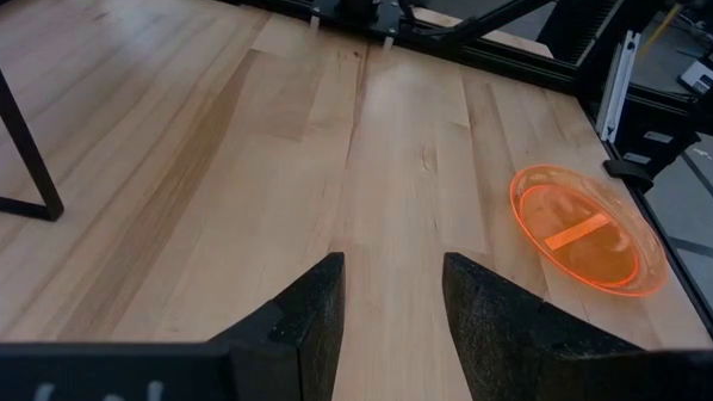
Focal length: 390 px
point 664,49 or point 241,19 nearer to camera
Point 241,19.

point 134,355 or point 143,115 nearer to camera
Point 134,355.

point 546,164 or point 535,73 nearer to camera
Point 546,164.

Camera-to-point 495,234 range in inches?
About 13.7 inches.

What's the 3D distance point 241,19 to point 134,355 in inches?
About 21.8 inches.

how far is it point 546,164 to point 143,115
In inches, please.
About 16.7 inches.

